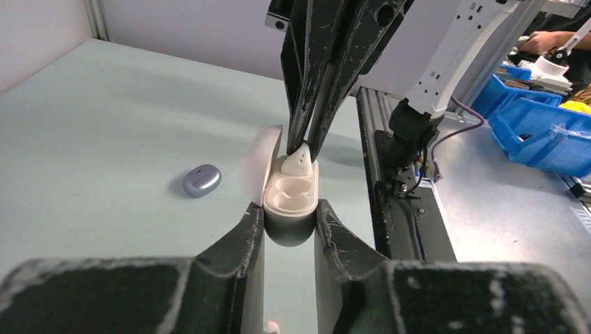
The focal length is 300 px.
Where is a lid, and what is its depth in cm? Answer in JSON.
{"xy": [259, 158], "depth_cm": 13.4}
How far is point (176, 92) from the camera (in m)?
0.671
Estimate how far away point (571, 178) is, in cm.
74.6
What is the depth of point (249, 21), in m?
0.767
